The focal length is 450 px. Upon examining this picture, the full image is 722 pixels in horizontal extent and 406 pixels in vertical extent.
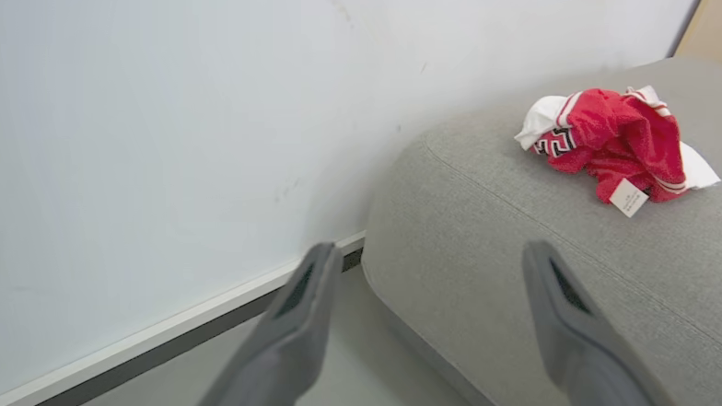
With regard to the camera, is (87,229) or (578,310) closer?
(578,310)

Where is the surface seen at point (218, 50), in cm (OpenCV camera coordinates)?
(-13.6, -14.7, 45.6)

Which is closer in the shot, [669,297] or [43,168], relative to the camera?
[669,297]

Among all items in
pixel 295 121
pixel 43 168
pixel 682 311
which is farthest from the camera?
pixel 295 121

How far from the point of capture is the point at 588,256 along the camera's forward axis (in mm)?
391

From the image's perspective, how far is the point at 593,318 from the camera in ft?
0.247

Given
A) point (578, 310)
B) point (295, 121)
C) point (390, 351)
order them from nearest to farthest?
1. point (578, 310)
2. point (295, 121)
3. point (390, 351)

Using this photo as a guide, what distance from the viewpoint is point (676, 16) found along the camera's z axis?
1.268 meters

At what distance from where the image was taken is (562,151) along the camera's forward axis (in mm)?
427

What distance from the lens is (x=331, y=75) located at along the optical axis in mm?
560

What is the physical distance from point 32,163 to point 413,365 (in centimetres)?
51.0

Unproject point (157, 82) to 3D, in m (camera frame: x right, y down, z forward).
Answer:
(-0.184, -0.110, 0.436)

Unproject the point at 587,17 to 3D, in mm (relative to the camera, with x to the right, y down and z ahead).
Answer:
(477, -394, 900)

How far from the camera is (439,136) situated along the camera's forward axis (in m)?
0.531

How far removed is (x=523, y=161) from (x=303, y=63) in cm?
27.1

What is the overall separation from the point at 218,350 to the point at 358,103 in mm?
390

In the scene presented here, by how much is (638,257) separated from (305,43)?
1.343 feet

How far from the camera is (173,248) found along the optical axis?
0.543 meters

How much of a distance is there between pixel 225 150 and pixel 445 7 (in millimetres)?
358

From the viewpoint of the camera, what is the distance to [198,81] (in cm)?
46.0

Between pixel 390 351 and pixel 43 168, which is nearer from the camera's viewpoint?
pixel 43 168

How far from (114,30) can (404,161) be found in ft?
1.012

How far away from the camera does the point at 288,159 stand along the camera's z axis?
589mm
